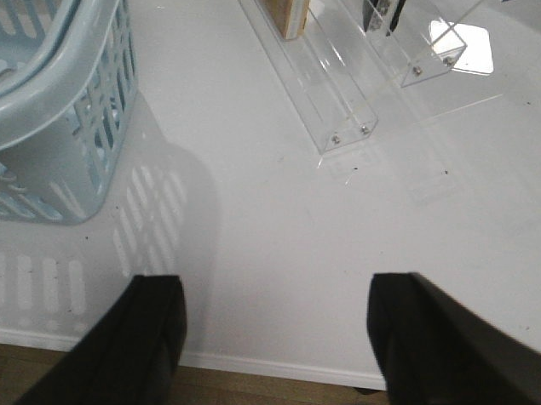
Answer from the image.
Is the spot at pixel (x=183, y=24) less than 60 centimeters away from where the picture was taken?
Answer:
yes
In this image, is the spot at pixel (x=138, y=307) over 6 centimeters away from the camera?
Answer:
yes
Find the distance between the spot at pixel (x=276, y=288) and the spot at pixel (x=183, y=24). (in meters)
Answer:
That's roughly 0.297 meters.
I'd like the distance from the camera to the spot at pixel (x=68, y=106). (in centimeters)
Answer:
That's 19.2 centimeters.
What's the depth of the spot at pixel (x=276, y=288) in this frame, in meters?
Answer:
Depth: 0.341 meters.
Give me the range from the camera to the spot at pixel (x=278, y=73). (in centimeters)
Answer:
Looks like 43.2 centimeters.
